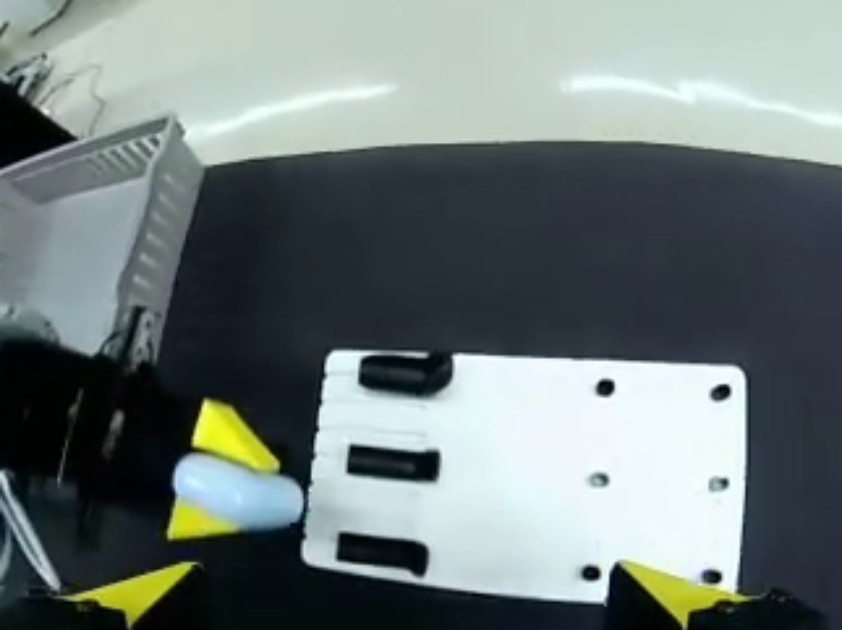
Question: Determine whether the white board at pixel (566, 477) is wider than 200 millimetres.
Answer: No

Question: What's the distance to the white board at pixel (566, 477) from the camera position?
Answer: Approx. 34.4 centimetres

